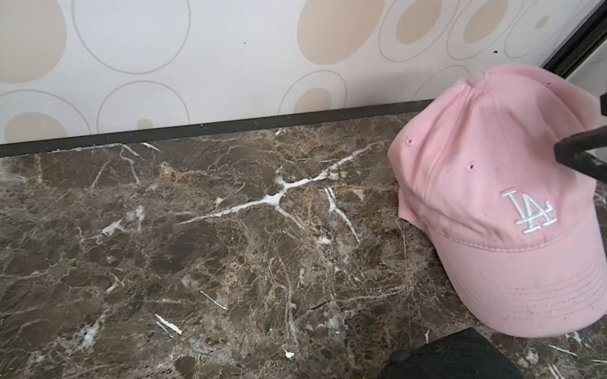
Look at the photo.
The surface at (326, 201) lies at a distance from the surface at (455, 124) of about 13.8 centimetres.
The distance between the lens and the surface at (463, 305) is 37.7 centimetres.
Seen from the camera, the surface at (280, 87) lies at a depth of 46.6 centimetres.
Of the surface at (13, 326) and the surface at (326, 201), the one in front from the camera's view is the surface at (13, 326).
